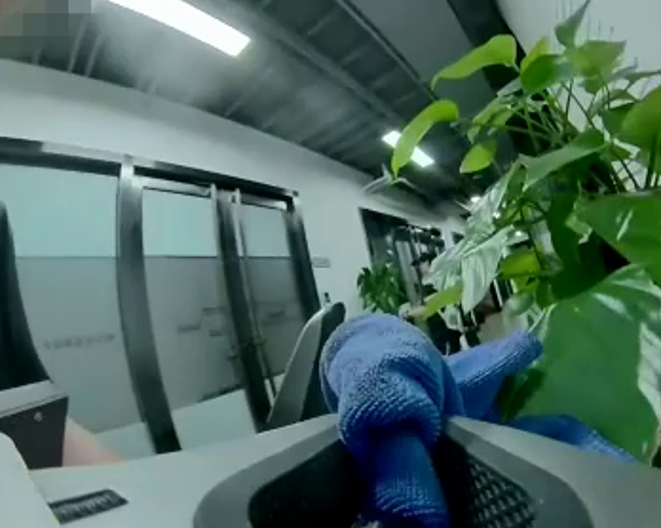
Tell me how far into the scene the plant seen at (x=608, y=219) sits, measured from the camera. Report lengths in meters. Answer in JSON.
Answer: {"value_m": 0.19}
So how much further back is pixel (x=162, y=149) than pixel (x=143, y=348), then? Report lengths in meters. Answer in JSON.
Answer: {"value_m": 0.46}
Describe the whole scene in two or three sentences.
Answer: This is a tilted indoor view of what looks like an office, with dark-framed glass doors on the left and strip lights on a dark ceiling. Large green leaves fill the right side, and another plant stands farther back. Grey and black parts are in the foreground, with a bunched blue cloth among them.
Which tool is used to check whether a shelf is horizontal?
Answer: A spirit level
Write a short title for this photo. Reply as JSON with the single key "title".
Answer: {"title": "Leafy plants beside glass doors in an office"}
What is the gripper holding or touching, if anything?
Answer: A blue cloth
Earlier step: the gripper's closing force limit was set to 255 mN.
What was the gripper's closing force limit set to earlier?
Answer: The closing force limit was set to 255 mN.
Looking at this photo, what's the depth of pixel (x=390, y=268)? Report lengths in meters. Answer in JSON.
Answer: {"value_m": 3.48}
